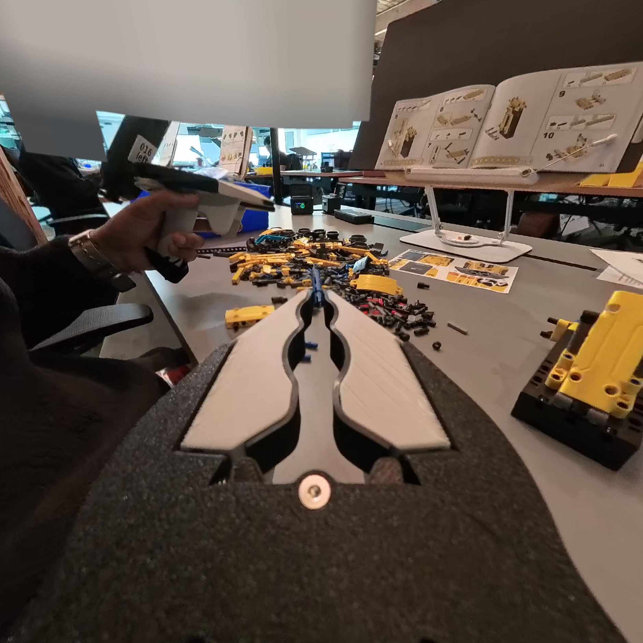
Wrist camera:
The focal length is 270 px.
Is point x=324, y=360 or is point x=360, y=184 the farther one from the camera?
A) point x=360, y=184
B) point x=324, y=360

A

In this picture, how far from the camera is point x=256, y=445?
A) 6.5 centimeters
B) 13.7 centimeters

A

How far is point x=127, y=335 from me, looking through this camera?
A) 111.8 centimeters
B) 206.9 centimeters

A

